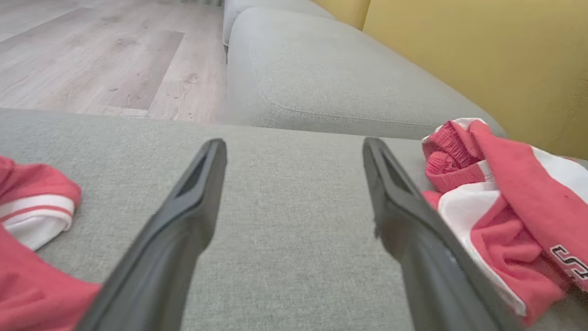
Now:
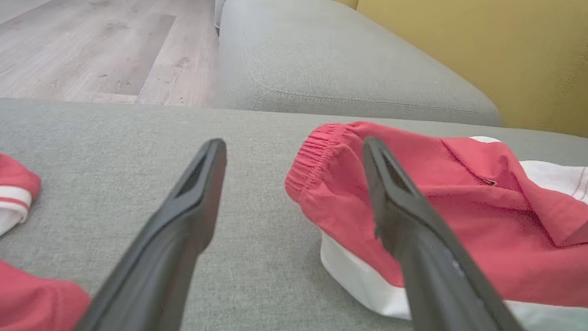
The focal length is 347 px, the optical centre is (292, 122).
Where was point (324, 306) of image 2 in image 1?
[355, 317]
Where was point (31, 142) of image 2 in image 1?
[66, 154]
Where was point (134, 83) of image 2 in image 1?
[144, 97]
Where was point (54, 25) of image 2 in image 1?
[66, 39]
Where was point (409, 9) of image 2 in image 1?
[415, 32]
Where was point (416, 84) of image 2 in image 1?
[425, 105]
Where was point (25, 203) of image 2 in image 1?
[70, 211]
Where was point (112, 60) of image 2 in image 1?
[123, 75]
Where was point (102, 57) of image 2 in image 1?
[112, 72]
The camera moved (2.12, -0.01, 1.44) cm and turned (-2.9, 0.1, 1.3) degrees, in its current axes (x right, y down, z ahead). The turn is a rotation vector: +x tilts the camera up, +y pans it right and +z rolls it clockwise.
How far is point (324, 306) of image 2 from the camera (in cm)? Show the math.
In image 1: (355, 317)
Lens distortion: small
With the camera's turn undone = (355, 317) rotated by (2.9, -0.1, -1.3) degrees = (357, 293)
Shift in x = 357 − 324 = 33 px
Pixels from centre = 357 − 292 = 65 px
Depth = (focal length × move right − pixels from centre × move ahead) ÷ shift = (347 × 2.12 − 65 × 1.44) ÷ 33 = (735.64 − 93.6) ÷ 33 = 642.04 ÷ 33 = 19.5 cm
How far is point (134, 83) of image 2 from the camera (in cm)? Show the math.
In image 1: (144, 97)
Lens distortion: small
With the camera's turn undone = (144, 97) rotated by (2.9, -0.1, -1.3) degrees = (142, 83)
Shift in x = 142 − 134 = 8 px, too small to triangulate
Depth by eye ≈ 125.6 cm
